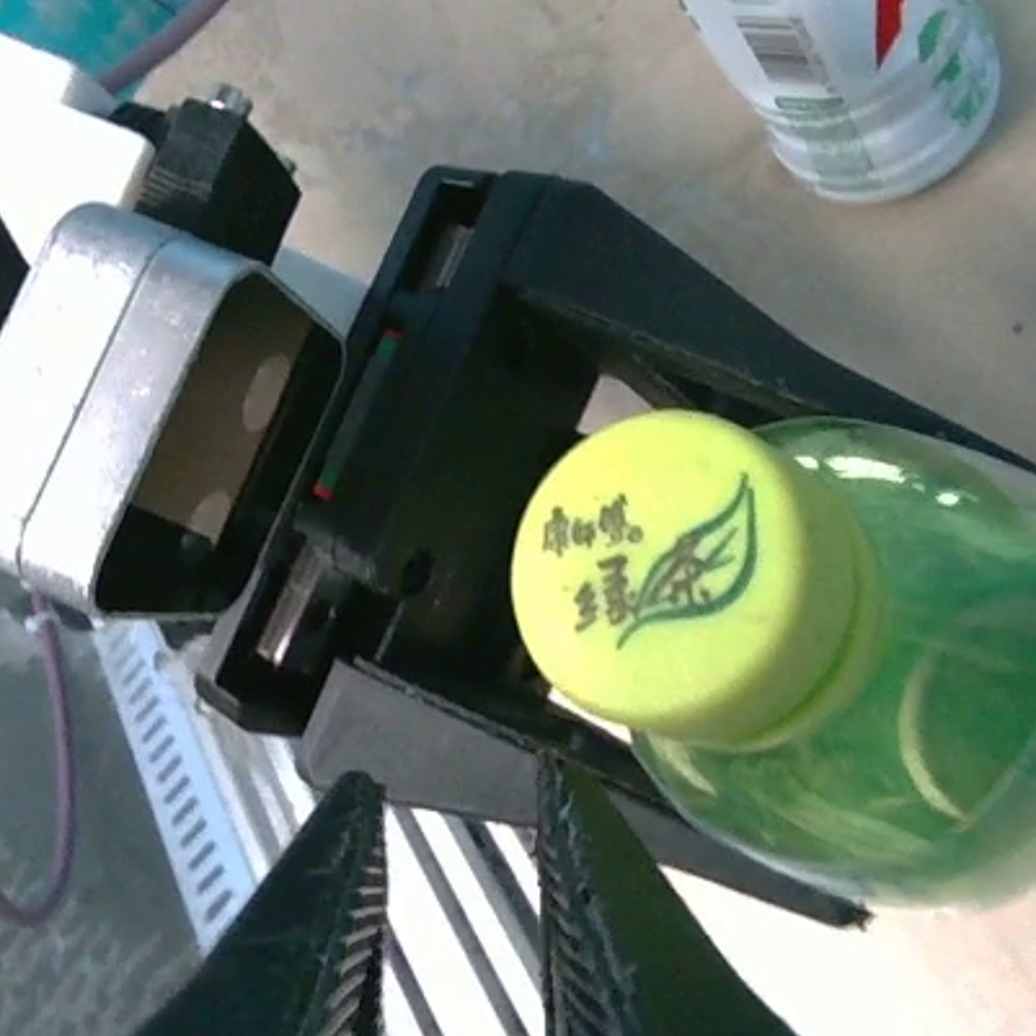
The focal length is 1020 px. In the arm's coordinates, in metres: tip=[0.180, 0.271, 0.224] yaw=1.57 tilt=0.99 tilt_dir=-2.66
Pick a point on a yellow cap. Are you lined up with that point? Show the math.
Yellow cap: at (693, 577)
Where the gripper would land if lowered vertically: (950, 832)
Offset right in the image ≈ 0.026 m, ignoring height (the point only appears left of the landing spot because of the viewpoint)
Offset up in the image ≈ 0.019 m
Image right, in the arm's axes = (cos(yaw), sin(yaw)) = (cos(1.57), sin(1.57)) = (0.001, 1.000)
Image up, in the arm's axes = (-sin(yaw), cos(yaw)) = (-1.000, 0.001)
Move = offset right × image right + offset up × image up = 0.026 × (0.001, 1.000) + 0.019 × (-1.000, 0.001) = (-0.019, 0.026) m
New position = tip + move = (0.180, 0.271) + (-0.019, 0.026) = (0.161, 0.297) m
Distance to move = √((-0.019)² + 0.026²) = 0.032 m
Lined up (within 0.02 m)? 0.032 ≥ 0.02, so no
